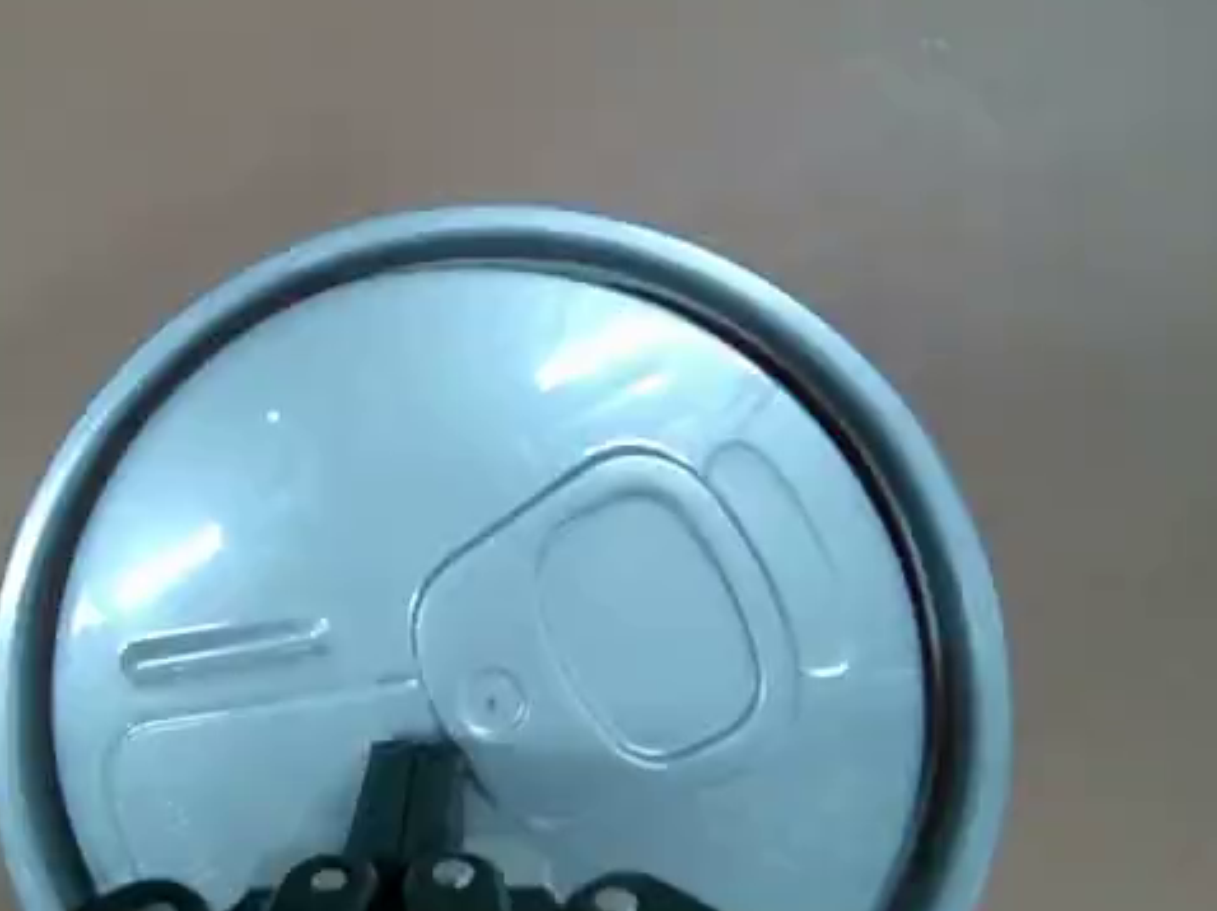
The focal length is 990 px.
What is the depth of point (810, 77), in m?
0.367
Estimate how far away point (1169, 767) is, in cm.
34.2
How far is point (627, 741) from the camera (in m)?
0.157
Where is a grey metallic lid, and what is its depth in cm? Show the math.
Location: (492, 505)
Opposite edges: (61, 551), (935, 638)
Span in the image = √((935 − 61)² + (638 − 551)²) = 878 px
Real span ≈ 14.6 cm
Depth = focal length × real span ÷ span in the image = 990 × 14.6 ÷ 878 = 16.5 cm
